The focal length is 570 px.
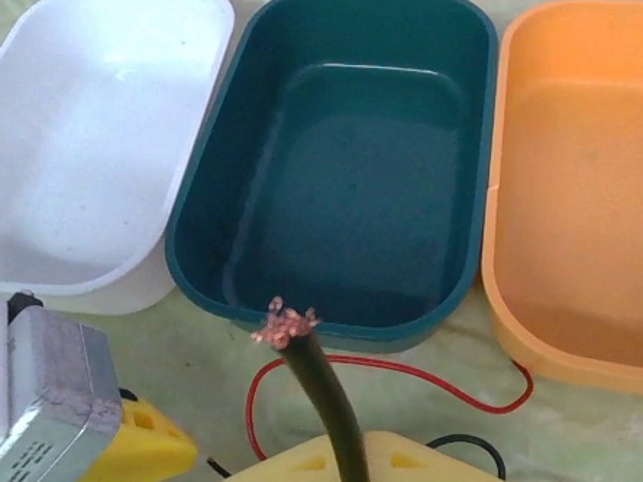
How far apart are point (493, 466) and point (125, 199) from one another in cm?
29.2

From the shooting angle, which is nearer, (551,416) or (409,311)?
(551,416)

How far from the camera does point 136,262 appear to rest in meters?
0.299

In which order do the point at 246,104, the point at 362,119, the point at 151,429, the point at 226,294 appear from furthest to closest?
the point at 362,119
the point at 246,104
the point at 226,294
the point at 151,429

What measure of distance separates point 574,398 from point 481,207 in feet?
0.384

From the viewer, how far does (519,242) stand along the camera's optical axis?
1.118 feet

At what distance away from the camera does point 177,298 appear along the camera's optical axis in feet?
1.182

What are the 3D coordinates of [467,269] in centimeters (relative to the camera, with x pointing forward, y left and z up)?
(27.1, -7.1, -1.4)

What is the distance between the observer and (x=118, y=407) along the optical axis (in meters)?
0.147

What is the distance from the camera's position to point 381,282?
0.341m

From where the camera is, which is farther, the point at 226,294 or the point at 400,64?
the point at 400,64

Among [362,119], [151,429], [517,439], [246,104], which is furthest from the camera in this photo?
[362,119]

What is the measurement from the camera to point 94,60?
453 mm

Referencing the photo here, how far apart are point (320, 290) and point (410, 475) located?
0.888 ft

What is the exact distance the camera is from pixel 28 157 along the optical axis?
1.353 feet

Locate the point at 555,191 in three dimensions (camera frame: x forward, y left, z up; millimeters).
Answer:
(355, -150, 32)

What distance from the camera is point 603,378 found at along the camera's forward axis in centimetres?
25.2

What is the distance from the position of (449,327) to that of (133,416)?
0.584 feet

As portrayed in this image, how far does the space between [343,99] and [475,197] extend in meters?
0.163

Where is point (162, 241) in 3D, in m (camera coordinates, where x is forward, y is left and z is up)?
(0.309, 0.085, 0.000)

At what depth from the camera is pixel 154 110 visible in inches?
17.15

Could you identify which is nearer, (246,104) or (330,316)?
(330,316)

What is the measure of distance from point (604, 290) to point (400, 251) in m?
0.122
